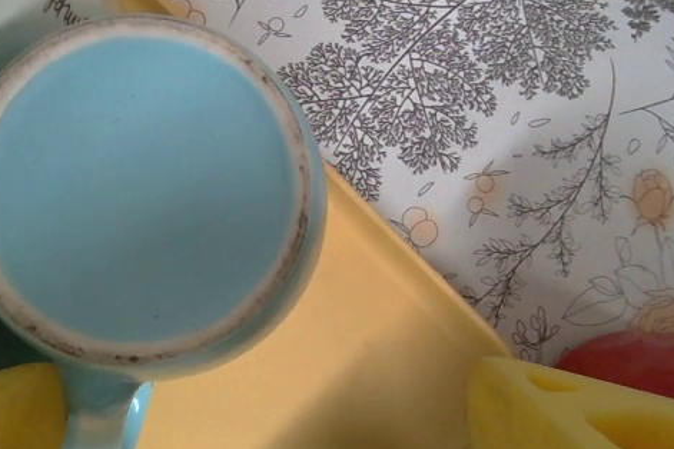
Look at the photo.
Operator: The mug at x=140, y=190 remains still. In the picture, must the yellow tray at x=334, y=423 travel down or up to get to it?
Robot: up
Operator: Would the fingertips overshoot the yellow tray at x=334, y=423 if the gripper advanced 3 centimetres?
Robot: no
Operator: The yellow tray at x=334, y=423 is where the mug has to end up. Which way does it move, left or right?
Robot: right
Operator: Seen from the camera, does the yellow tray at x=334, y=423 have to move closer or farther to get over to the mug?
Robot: closer
